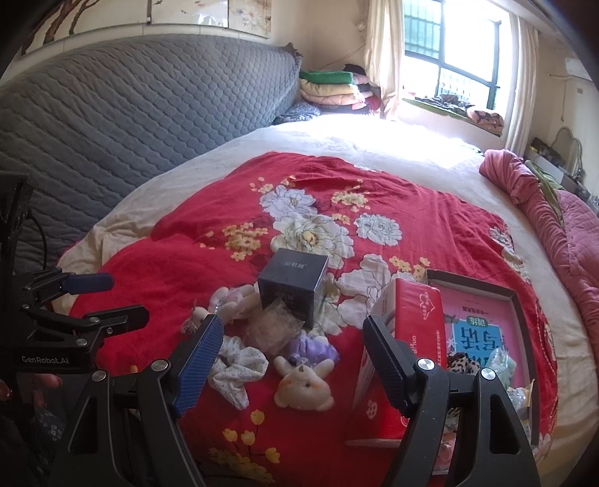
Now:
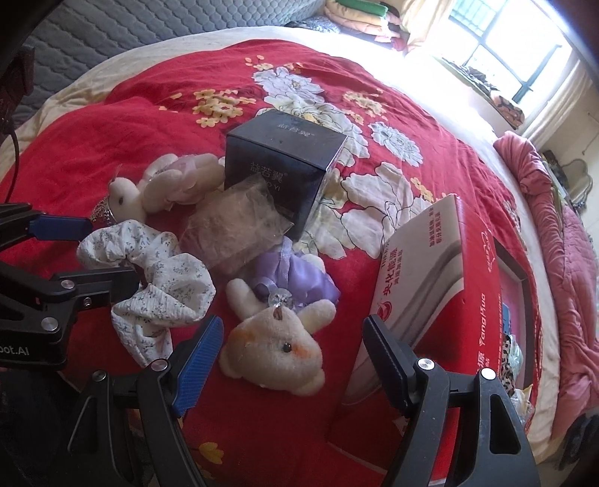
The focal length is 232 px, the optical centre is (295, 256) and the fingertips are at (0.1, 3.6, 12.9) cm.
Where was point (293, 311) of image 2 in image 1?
[310, 367]
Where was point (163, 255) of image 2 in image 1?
[236, 349]
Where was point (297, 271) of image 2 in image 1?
[310, 347]
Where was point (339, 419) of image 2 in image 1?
[350, 420]
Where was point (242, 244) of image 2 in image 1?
[278, 338]
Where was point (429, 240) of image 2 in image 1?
[382, 312]
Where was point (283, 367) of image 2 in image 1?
[307, 395]
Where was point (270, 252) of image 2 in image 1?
[294, 339]
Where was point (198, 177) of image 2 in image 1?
[246, 303]
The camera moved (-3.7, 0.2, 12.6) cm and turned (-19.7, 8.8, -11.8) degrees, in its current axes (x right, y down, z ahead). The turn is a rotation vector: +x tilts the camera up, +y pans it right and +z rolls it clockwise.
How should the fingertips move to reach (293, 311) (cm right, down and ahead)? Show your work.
Same point in image 1: (310, 367)
Lens distortion: too large to triangulate
Estimated depth: about 13.6 cm
Right of the camera = (x - centre x) * depth / focal length = (293 - 295) * 13.6 / 232 = -0.1 cm
Down from the camera = (y - centre y) * depth / focal length = (311 - 256) * 13.6 / 232 = 3.2 cm
Offset = (right, down, depth) - fingertips = (-0.1, 3.2, 13.6) - (0.1, 3.6, 12.9) = (-0.2, -0.4, 0.7) cm
Between the fingers? maybe
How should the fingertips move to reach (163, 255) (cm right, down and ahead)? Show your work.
Same point in image 1: (236, 349)
Lens distortion: too large to triangulate
Estimated depth: about 12.5 cm
Right of the camera: about -8.1 cm
Down from the camera: about -0.1 cm
Offset = (right, down, depth) - fingertips = (-8.1, -0.1, 12.5) - (0.1, 3.6, 12.9) = (-8.2, -3.7, -0.4) cm
Between the fingers? no
